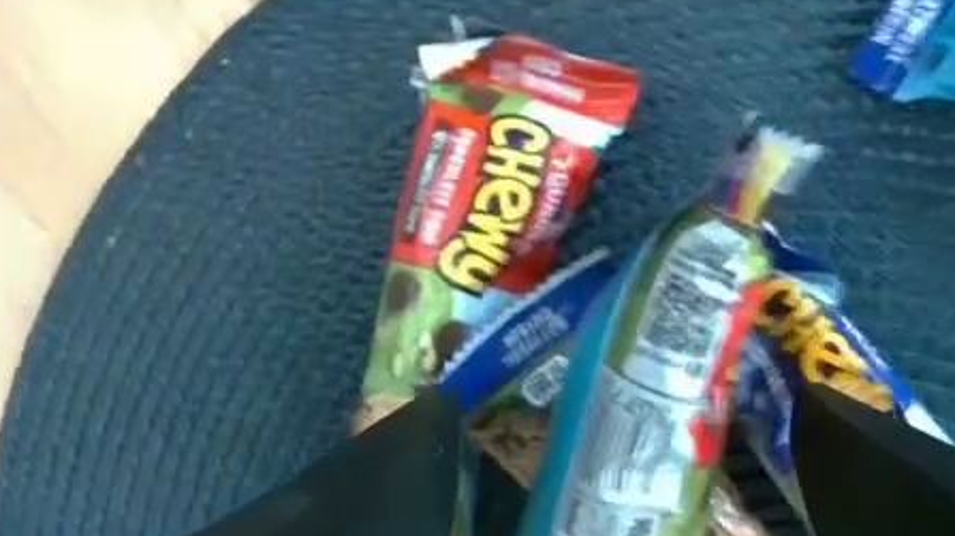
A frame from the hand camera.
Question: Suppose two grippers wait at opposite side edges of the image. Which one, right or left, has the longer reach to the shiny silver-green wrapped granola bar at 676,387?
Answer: left

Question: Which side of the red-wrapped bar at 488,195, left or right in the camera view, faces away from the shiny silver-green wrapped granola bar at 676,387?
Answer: left

